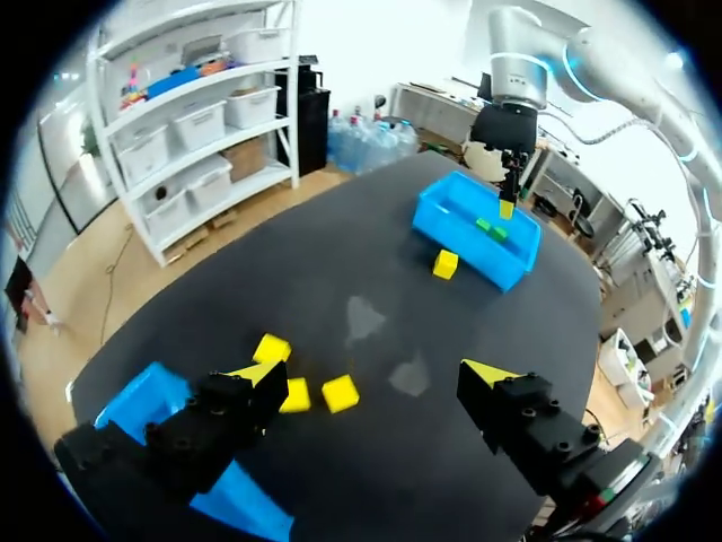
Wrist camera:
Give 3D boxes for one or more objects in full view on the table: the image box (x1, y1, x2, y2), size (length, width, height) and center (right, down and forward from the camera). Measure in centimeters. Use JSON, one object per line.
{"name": "yellow cube", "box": [433, 250, 458, 280], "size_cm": [3.5, 3.0, 3.1], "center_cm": [13.3, -0.9, 36.7]}

